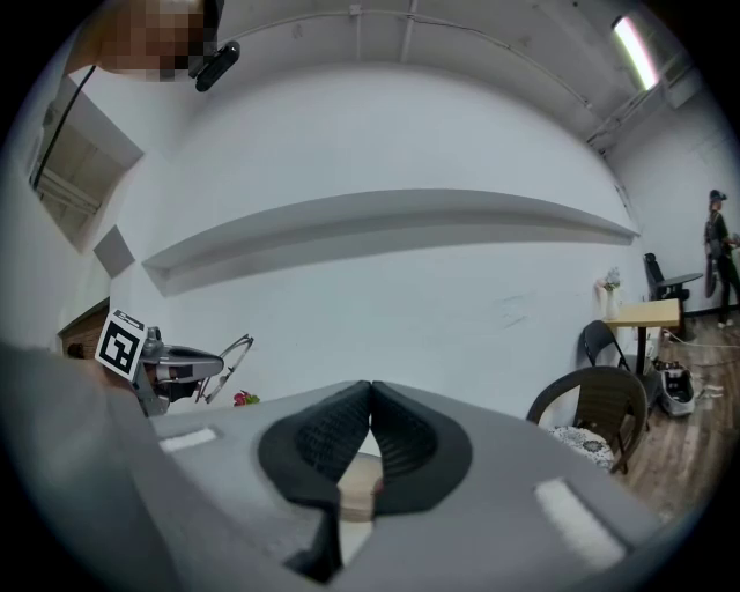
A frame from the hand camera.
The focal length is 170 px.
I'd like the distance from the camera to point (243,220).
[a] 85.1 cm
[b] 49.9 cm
b
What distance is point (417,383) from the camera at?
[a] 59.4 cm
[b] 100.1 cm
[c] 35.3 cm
a
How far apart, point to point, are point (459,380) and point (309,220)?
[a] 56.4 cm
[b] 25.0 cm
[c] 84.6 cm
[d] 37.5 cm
c
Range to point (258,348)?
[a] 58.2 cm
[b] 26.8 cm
a
